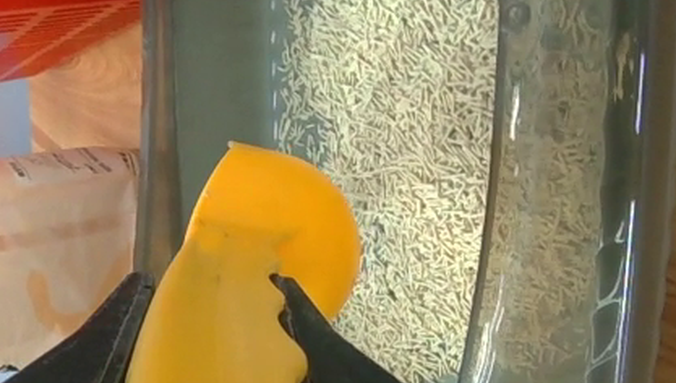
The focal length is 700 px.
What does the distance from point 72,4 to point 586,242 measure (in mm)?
305

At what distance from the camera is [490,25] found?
0.976 feet

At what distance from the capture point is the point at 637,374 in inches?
8.49

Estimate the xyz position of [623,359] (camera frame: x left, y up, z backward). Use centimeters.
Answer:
(-7.9, -4.7, -21.2)

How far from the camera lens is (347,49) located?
36.2cm

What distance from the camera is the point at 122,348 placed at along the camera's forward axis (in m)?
0.10

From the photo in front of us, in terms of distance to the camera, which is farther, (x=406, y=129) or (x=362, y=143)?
(x=362, y=143)

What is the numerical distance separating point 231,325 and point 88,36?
481 millimetres

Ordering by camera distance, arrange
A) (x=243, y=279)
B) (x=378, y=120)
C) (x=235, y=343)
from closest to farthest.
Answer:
(x=235, y=343)
(x=243, y=279)
(x=378, y=120)

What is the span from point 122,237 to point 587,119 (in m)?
0.30

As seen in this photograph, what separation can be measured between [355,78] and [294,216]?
197 millimetres

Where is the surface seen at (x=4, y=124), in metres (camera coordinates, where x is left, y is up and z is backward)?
(0.431, 0.088, -0.843)

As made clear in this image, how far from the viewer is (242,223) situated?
6.67 inches

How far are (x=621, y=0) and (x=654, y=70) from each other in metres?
0.02

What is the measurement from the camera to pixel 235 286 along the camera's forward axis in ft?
0.40

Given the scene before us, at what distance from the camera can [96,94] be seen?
0.64 meters

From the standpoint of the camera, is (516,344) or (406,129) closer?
(516,344)

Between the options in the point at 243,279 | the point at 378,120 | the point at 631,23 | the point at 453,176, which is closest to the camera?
the point at 243,279

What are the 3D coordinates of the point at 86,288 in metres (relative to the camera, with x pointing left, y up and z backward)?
(0.151, -0.058, -0.401)

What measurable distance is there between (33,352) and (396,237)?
0.22 m

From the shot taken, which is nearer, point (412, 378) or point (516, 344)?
point (516, 344)

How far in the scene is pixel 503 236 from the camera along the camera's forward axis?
205 mm

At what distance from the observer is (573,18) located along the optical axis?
0.19 metres
